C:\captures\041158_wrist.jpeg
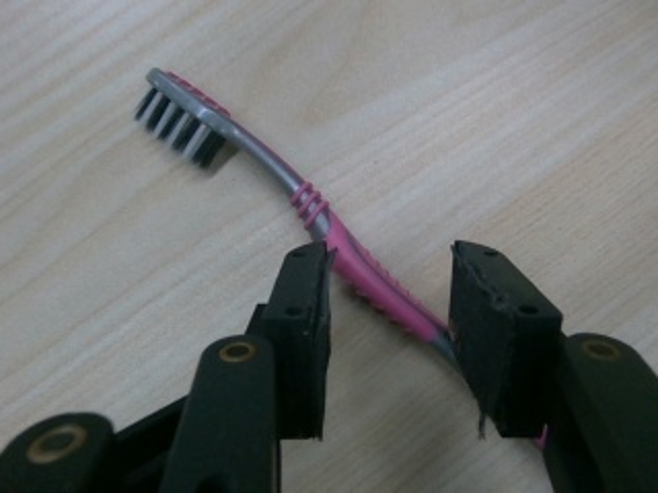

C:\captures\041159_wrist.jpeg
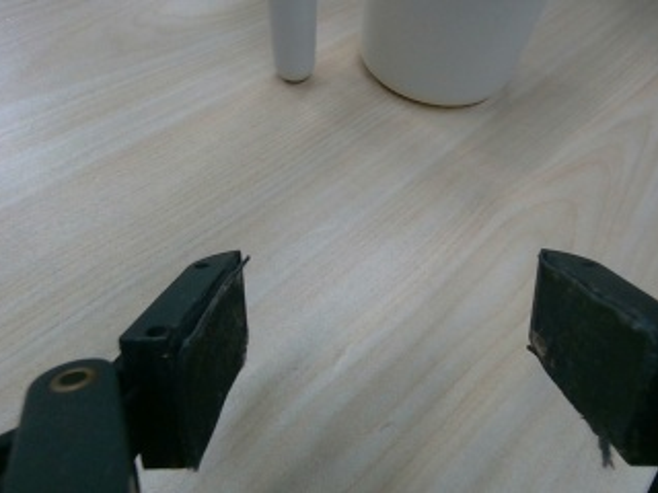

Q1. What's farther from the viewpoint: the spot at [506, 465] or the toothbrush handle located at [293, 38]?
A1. The farther one is the toothbrush handle located at [293, 38].

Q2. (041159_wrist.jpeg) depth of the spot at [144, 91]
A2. 19 cm from the camera.

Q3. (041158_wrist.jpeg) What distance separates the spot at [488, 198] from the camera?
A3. Estimated at 13 cm.

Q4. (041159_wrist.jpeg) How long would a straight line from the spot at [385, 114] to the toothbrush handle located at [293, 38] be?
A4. Approximately 5 cm.

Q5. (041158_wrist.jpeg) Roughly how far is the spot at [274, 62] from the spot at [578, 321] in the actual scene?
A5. roughly 12 cm

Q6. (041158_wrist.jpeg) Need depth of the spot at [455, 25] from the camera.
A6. Around 14 cm.

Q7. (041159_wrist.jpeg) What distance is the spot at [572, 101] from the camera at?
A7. Somewhere near 20 cm.

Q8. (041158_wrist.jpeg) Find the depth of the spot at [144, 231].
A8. About 13 cm from the camera.

